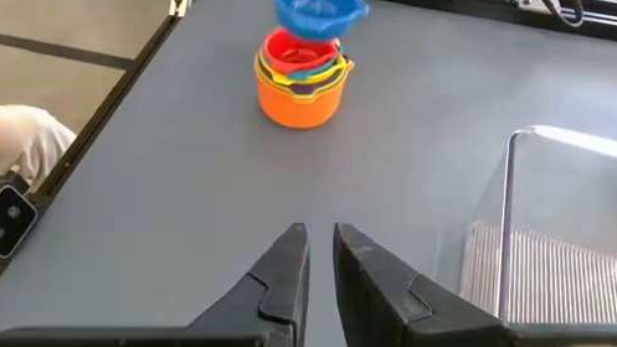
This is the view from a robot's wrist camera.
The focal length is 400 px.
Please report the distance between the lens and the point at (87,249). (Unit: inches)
In this image, the depth of the point at (87,249) is roughly 12.0 in.
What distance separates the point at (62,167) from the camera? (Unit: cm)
Along the camera's viewing axis, the point at (62,167) is 35.1 cm out.
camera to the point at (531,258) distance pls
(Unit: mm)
The point at (531,258) lies at roughly 327 mm from the camera.
